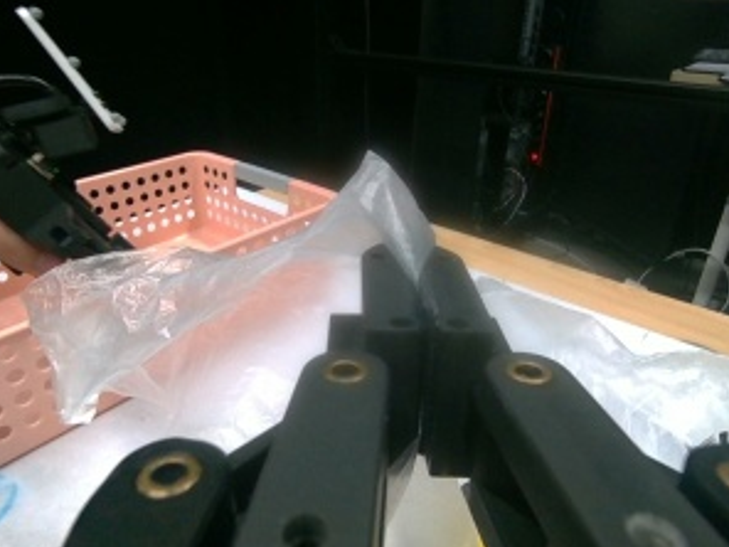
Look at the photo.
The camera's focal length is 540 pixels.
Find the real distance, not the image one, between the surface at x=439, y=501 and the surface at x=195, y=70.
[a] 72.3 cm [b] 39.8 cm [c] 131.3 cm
[c] 131.3 cm
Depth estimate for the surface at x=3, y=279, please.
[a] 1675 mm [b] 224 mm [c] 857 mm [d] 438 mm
[d] 438 mm
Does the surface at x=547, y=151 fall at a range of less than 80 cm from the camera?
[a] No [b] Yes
[a] No
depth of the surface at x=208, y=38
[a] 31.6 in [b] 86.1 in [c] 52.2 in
[c] 52.2 in
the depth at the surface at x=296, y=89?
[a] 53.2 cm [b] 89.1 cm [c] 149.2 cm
[c] 149.2 cm
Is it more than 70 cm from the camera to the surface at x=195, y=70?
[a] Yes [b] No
[a] Yes
